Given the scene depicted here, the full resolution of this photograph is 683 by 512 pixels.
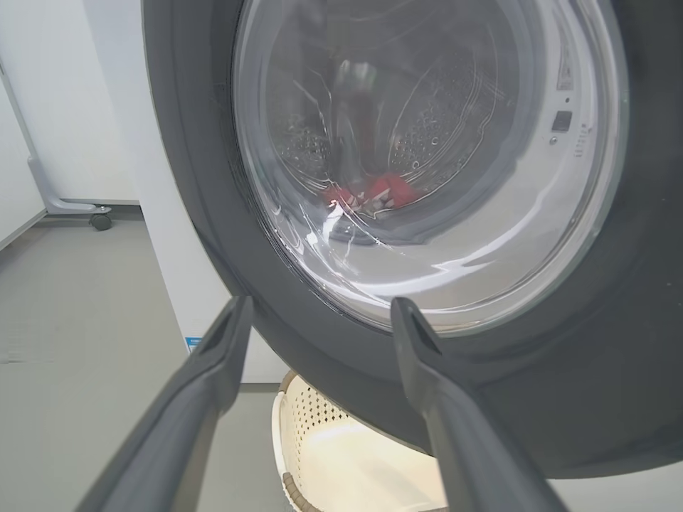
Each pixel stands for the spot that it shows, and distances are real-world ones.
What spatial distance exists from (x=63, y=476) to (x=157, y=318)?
0.299 metres

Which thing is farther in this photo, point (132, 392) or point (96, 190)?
point (96, 190)

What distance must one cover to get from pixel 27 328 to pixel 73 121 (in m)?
0.516

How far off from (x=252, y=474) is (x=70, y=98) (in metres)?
0.929

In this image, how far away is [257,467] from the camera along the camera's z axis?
46.1 centimetres

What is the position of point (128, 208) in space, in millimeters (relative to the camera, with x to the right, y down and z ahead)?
(-621, -138, 978)

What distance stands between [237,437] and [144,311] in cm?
36.1

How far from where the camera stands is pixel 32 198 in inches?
34.91

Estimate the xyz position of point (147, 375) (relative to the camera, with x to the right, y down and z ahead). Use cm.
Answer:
(-32.8, 20.4, 57.4)

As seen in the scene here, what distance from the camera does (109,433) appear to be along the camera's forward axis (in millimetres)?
490

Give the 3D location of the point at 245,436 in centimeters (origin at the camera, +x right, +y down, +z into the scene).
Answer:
(-13.9, 26.0, 49.5)

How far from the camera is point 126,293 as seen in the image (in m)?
0.741

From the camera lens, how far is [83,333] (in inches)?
25.30

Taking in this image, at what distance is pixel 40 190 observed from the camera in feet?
2.970

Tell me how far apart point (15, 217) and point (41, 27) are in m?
0.468

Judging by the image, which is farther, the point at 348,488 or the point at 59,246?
the point at 59,246

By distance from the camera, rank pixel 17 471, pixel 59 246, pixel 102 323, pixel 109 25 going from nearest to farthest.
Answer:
pixel 109 25 → pixel 17 471 → pixel 102 323 → pixel 59 246

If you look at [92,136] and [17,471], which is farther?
[92,136]

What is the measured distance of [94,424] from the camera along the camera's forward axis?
1.638ft

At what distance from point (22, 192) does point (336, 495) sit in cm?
104.1

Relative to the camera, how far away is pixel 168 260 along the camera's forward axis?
40.9 cm

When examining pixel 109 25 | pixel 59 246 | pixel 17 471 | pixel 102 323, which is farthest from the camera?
pixel 59 246

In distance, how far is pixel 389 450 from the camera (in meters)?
0.486
